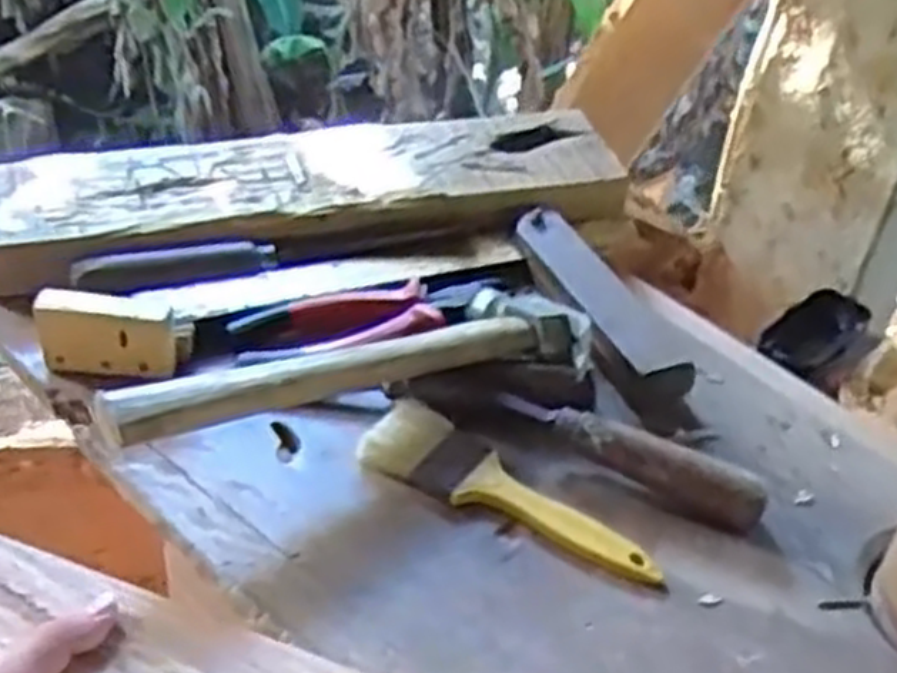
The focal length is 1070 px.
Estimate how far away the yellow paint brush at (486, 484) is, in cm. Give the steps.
Edge pixels: (362, 436), (662, 573)
Actual size parallel to the image plane: about 18.3 cm
Apparent size = sqrt((662 - 362)^2 + (573 - 436)^2) = 330 px
Distance from the camera = focal length * actual size / apparent size = 1070 * 18.3 / 330 = 59.3 cm
